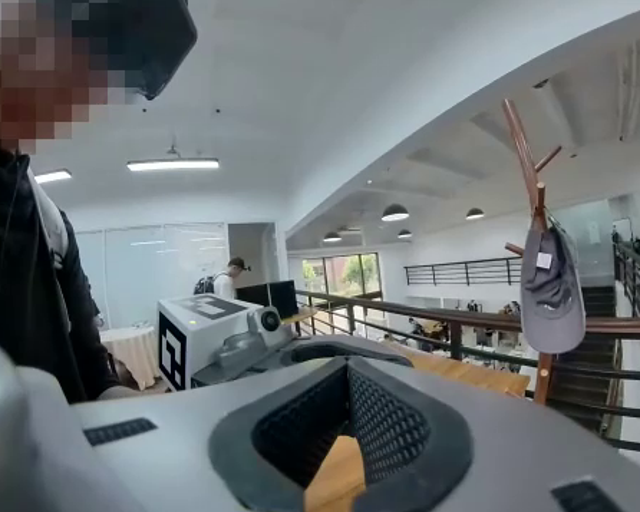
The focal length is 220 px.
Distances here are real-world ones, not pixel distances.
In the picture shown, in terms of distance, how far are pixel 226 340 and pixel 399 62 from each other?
2.072 metres

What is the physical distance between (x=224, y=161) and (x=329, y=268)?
491.1 centimetres

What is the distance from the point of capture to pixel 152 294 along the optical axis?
340.2 centimetres

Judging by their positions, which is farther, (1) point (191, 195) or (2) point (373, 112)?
(1) point (191, 195)

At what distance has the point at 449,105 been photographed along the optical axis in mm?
959

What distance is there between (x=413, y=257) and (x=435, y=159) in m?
4.833

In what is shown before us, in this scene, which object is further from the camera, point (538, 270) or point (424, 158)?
point (424, 158)

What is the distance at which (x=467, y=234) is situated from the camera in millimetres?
6241

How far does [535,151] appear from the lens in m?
3.259

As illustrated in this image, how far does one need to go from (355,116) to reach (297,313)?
2.480 meters

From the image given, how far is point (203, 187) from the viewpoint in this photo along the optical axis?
3747 mm

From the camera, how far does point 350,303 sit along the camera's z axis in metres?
2.393

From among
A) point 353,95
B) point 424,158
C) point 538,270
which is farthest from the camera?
point 424,158

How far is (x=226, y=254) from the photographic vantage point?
389.4 cm

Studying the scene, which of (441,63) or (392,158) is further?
(392,158)

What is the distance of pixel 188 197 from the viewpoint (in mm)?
3666

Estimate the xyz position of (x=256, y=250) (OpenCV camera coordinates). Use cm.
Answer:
(-151.7, -13.6, 511.9)

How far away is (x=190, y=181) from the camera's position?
143.73 inches

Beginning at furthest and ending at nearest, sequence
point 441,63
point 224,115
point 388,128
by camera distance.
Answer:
point 224,115 > point 388,128 > point 441,63

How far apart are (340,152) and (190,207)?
2983 mm

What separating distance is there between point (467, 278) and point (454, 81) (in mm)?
7263

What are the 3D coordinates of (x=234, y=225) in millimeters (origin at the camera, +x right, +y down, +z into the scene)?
(-1669, -583, 4143)

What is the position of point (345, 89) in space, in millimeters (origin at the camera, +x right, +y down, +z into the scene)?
(229, -1843, 2045)
